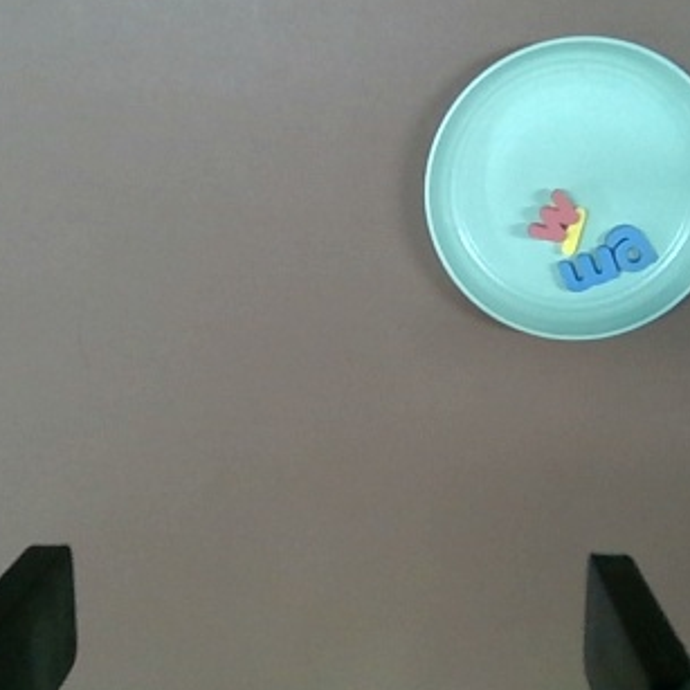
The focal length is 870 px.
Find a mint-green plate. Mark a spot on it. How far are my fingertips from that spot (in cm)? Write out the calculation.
Where the fingertips would meet: at (332, 597), depth ≈ 16.4 cm
Mint-green plate: at (596, 122), depth ≈ 57.8 cm
Forward = object depth − fingertip depth = 57.8 − 16.4 = 41.4 cm
Right of the fingertips ≈ 15.0 cm
Down from the fingertips ≈ -15.9 cm
Straight-line distance = √(forward² + right² + down²) = √(41.4² + 15.0² + (-15.9)²) = 46.8 cm
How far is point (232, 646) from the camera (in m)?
0.698
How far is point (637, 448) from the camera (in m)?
0.632
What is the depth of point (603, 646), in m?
0.138
